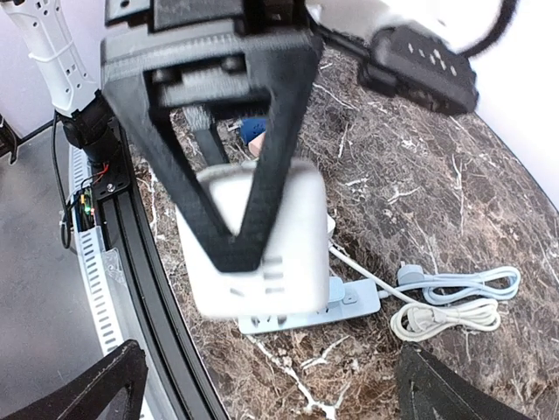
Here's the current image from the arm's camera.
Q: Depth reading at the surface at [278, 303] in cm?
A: 11.3 centimetres
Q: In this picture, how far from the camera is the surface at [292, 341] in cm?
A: 34.6 centimetres
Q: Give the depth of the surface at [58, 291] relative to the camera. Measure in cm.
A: 36.8 centimetres
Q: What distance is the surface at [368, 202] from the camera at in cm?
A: 44.1 centimetres
